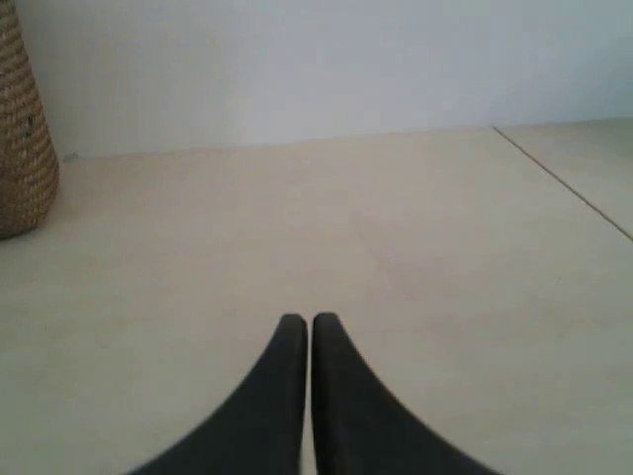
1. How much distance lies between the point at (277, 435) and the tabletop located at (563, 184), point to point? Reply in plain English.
They're about 0.572 m apart.
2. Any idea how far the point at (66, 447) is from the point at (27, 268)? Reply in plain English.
Straight line: 0.208 m.
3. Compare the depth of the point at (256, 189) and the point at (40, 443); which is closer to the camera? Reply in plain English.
The nearer one is the point at (40, 443).
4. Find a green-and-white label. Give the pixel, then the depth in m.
There isn't a green-and-white label in this view.
